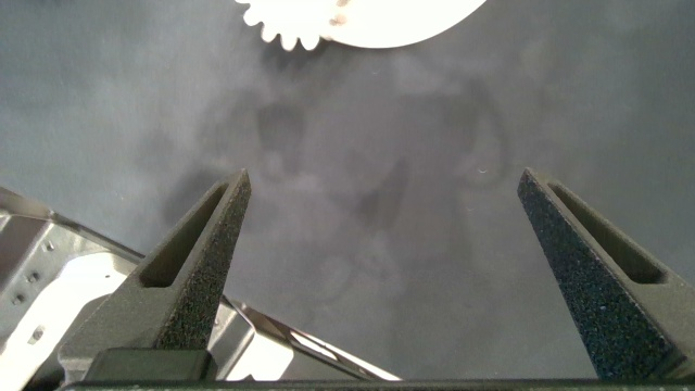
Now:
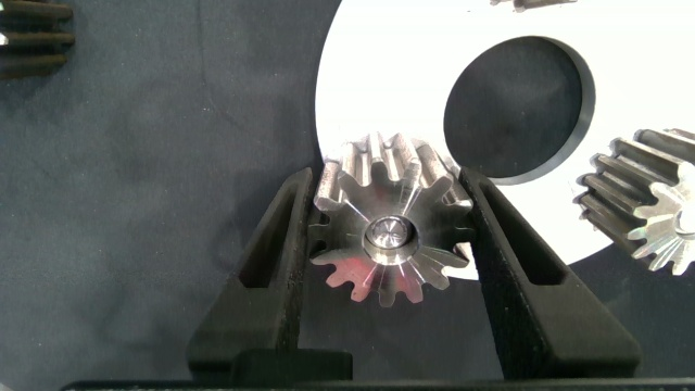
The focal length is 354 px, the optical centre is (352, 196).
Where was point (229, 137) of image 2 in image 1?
out of view
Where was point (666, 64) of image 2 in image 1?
out of view
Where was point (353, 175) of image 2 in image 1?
out of view
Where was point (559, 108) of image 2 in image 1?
out of view
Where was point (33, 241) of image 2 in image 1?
[90, 109]
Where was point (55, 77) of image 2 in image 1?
out of view
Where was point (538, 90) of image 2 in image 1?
out of view
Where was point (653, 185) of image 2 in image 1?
out of view
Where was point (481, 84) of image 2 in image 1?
out of view
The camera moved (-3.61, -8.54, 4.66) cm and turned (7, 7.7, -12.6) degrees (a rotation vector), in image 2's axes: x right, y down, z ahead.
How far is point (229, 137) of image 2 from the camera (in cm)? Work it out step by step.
Same point in image 1: out of view, so can't triangulate
Depth by eye ≈ 13.2 cm
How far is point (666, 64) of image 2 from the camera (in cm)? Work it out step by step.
Same point in image 1: out of view, so can't triangulate
Depth by eye ≈ 10.9 cm
